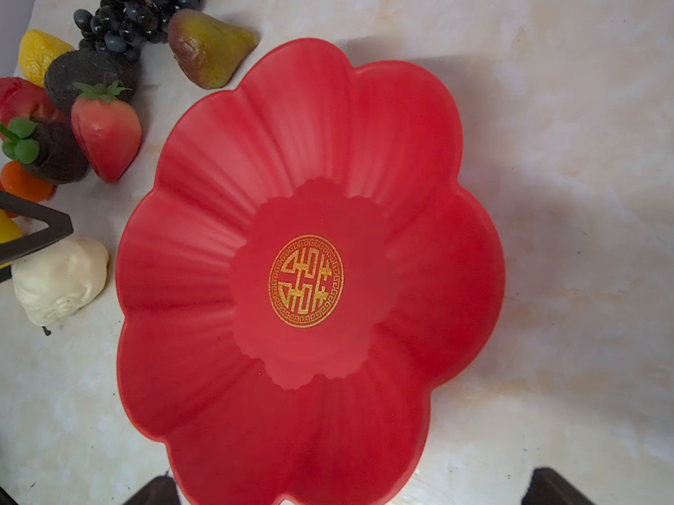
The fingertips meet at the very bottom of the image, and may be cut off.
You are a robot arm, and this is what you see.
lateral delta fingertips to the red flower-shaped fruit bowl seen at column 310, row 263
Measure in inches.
Roughly 1.2 in to the left.
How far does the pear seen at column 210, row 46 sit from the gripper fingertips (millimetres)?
roughly 315 mm
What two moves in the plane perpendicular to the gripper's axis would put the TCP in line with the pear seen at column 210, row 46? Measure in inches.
It's 4.5 in to the left and 4.7 in up.
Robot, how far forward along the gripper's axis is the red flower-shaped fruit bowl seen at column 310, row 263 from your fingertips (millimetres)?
Approximately 167 mm.
